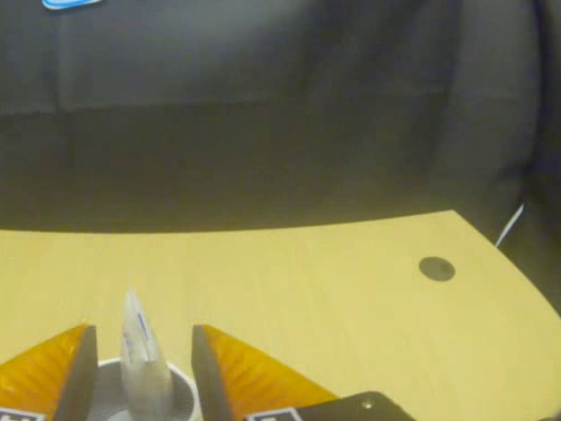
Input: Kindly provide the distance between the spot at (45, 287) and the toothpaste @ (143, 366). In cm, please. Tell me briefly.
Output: Measured in 3D, the distance from the spot at (45, 287) to the toothpaste @ (143, 366) is 26.9 centimetres.
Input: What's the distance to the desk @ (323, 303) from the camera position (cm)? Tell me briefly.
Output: The desk @ (323, 303) appears at a camera distance of 36.4 centimetres.
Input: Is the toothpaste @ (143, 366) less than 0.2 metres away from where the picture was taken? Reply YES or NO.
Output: YES
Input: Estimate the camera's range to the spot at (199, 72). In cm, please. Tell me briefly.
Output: From where the picture was taken, the spot at (199, 72) is about 43.9 centimetres away.
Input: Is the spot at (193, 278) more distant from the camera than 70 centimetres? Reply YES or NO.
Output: NO
